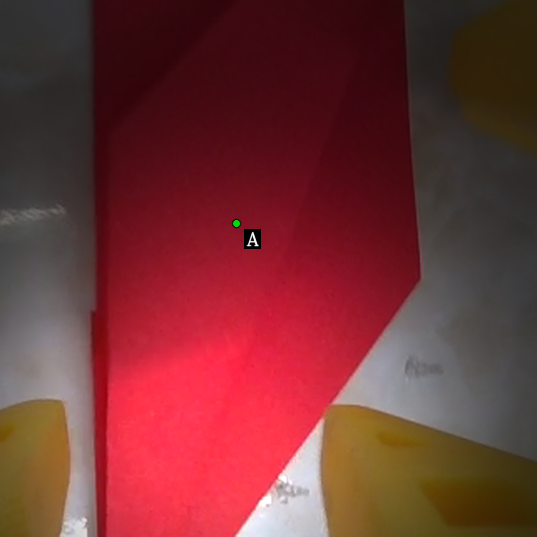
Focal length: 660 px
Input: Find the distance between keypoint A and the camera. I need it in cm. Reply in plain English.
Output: Keypoint A sits about 15.6 centimeters away.
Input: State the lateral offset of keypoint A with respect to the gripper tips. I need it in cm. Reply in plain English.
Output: 0.9 centimeters right to line up with keypoint A.
